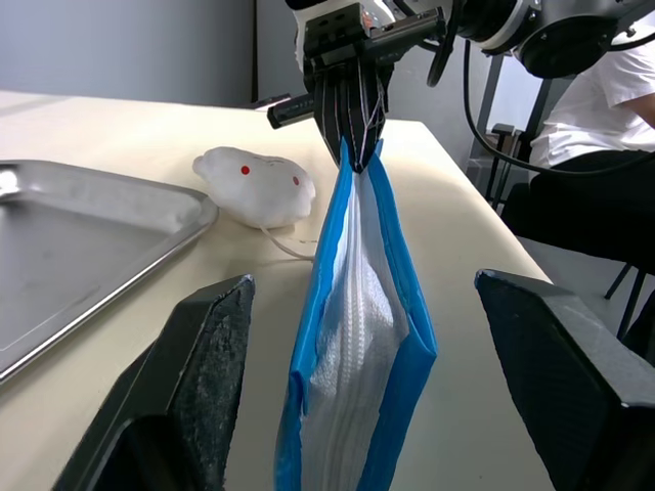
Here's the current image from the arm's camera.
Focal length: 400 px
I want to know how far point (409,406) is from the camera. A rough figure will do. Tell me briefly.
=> The z-distance from the camera to point (409,406) is 9 cm.
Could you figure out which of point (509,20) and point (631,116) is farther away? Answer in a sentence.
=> In terms of distance to the camera, between point (509,20) and point (631,116) the larger belongs to point (631,116).
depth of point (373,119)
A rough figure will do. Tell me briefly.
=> The camera is separated from point (373,119) by 20 cm.
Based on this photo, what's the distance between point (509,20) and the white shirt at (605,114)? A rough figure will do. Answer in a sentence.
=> A string stretched from point (509,20) to the white shirt at (605,114) would measure 99 cm.
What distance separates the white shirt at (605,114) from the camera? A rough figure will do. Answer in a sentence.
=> The white shirt at (605,114) lies at roughly 104 cm from the camera.
